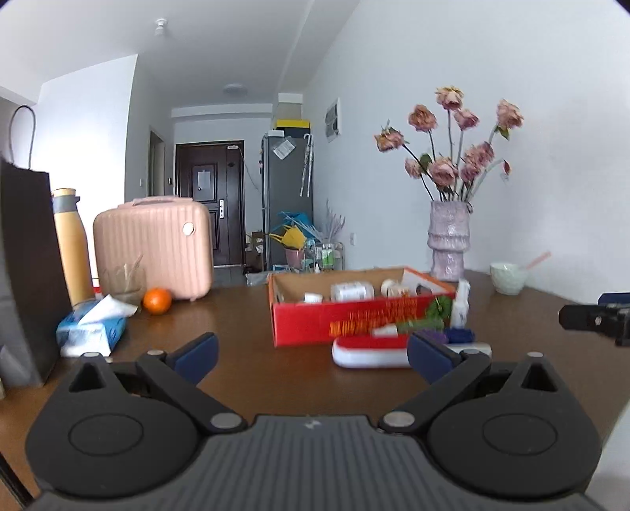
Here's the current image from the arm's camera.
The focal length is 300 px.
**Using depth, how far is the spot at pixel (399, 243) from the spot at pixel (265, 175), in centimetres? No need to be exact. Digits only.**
210

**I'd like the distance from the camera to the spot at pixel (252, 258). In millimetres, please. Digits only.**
4487

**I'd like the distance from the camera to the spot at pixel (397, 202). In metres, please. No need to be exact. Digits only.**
1.57

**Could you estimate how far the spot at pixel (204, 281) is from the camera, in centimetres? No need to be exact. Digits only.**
67

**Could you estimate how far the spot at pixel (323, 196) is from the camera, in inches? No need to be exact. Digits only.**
117

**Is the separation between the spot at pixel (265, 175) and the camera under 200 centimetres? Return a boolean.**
False

